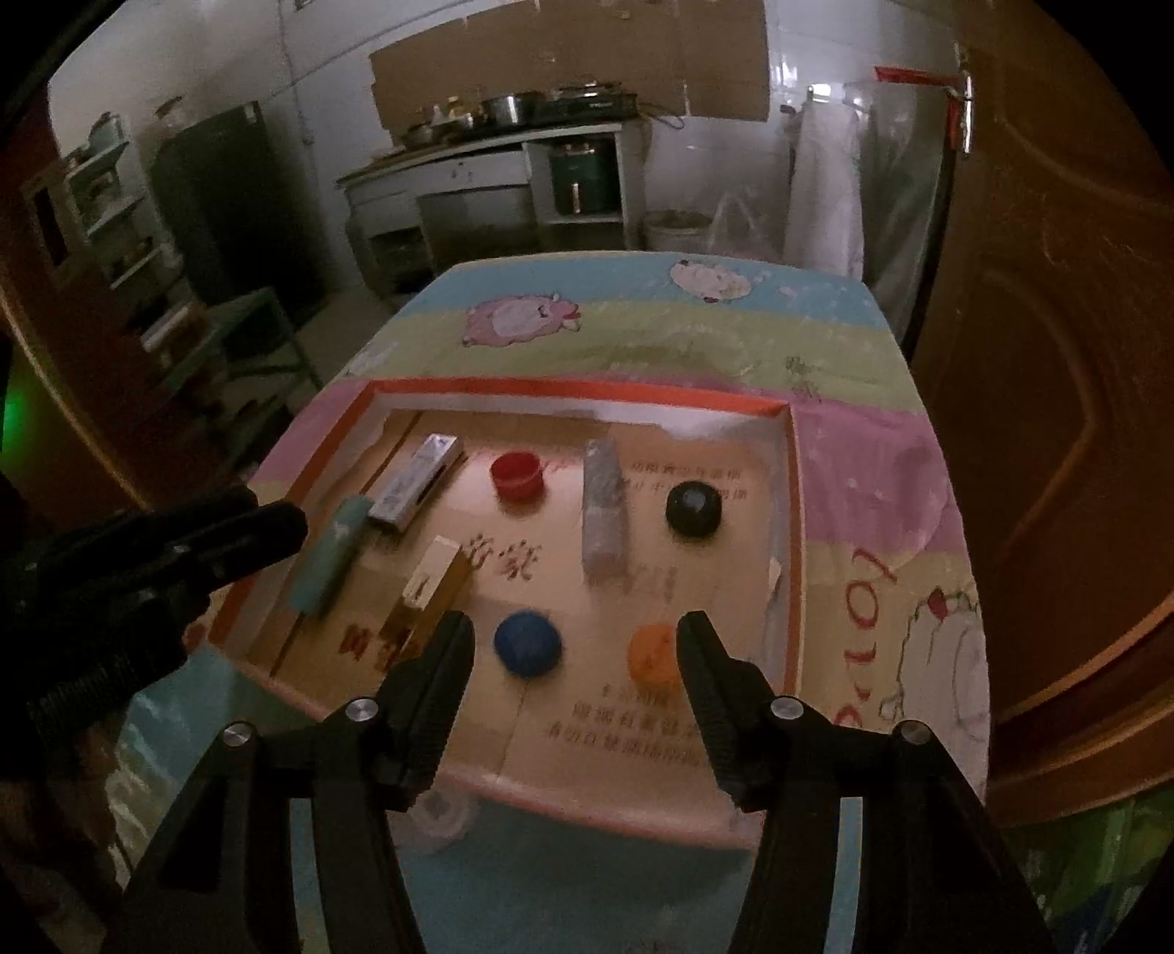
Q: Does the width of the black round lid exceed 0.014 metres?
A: Yes
